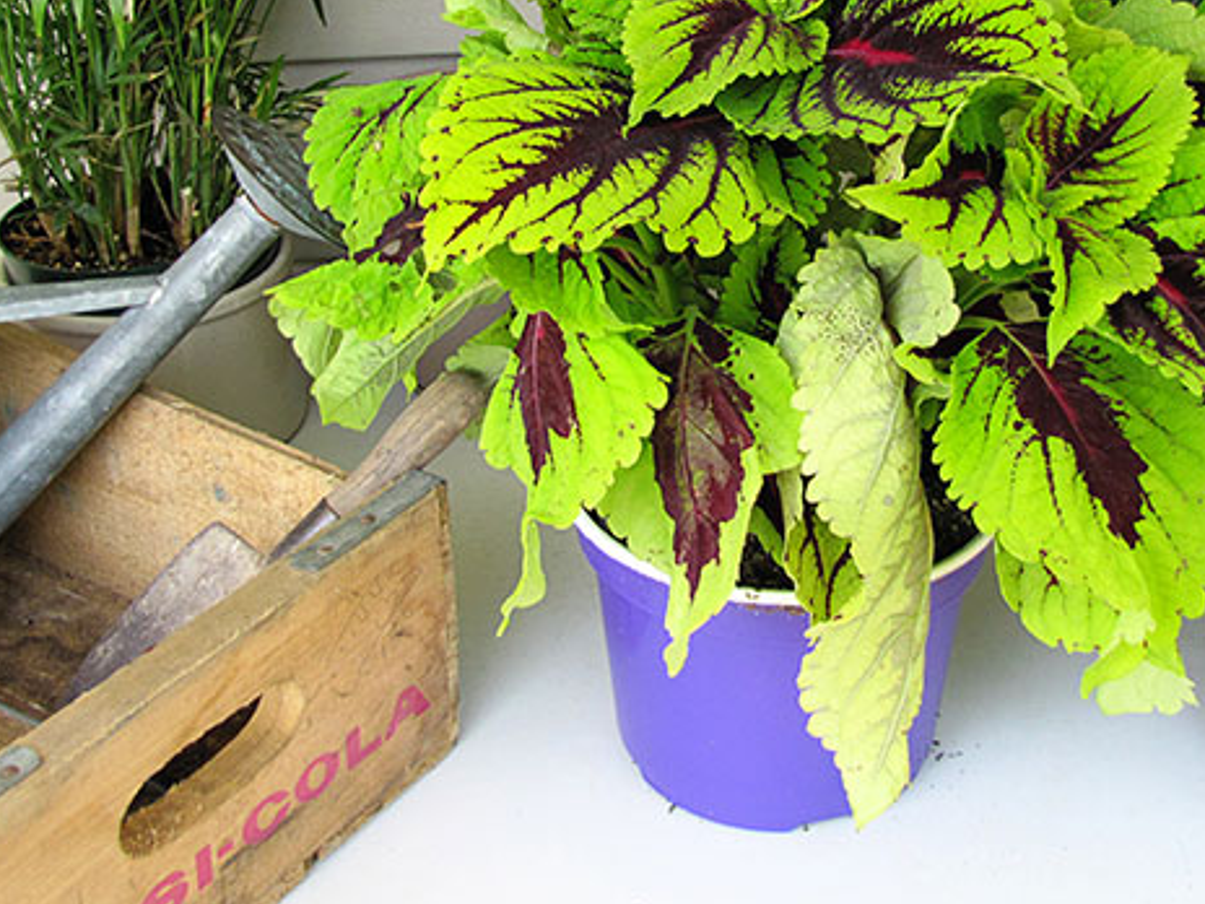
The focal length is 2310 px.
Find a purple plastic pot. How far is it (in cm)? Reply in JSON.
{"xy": [738, 692], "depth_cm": 94.8}
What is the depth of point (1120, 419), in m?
0.866
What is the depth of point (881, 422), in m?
0.860
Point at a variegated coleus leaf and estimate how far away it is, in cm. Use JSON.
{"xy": [868, 518], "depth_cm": 84.9}
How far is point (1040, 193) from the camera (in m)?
0.857
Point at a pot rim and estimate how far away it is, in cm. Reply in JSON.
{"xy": [741, 590], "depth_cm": 91.1}
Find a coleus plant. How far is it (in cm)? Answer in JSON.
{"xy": [860, 245], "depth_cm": 90.4}
